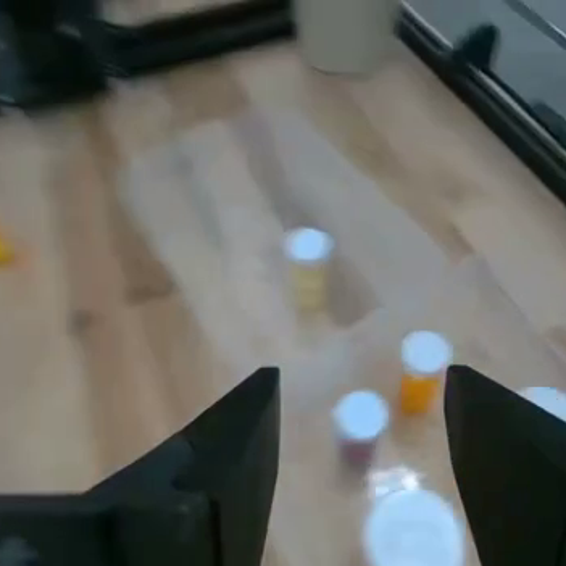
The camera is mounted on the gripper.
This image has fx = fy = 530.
In the wrist camera view, aligning the jaws with the round white cap located at x=360, y=410 takes a move of 0.021 m to the right and 0.099 m down.
The gripper's remaining advance to be level with the round white cap located at x=360, y=410 is 0.142 m.
